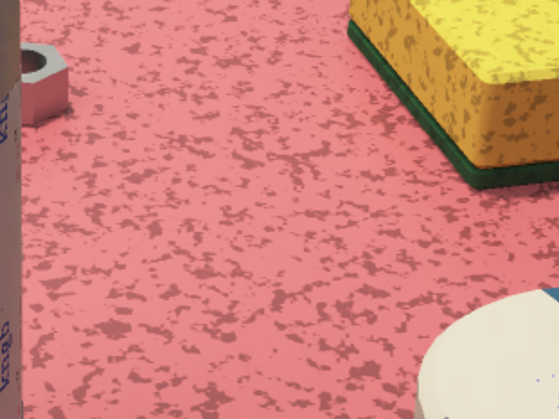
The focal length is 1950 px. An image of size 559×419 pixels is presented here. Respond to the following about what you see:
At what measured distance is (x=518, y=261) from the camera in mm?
506

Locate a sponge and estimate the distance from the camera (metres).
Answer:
(525, 53), 0.533 metres

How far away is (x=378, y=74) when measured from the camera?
23.44 inches

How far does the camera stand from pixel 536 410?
11.09 inches

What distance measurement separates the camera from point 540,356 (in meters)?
0.293

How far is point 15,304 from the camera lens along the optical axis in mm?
361
